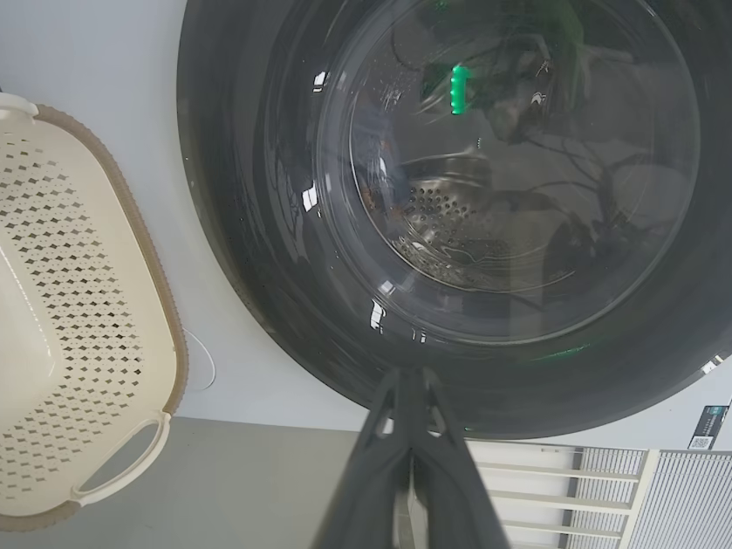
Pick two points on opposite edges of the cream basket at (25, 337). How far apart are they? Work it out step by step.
Real span ≈ 30.3 cm
Edges: (25, 101), (25, 529)
Apparent span = 529 − 101 = 428 px
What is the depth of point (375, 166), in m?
0.37
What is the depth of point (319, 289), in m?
0.37
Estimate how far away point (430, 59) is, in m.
0.32
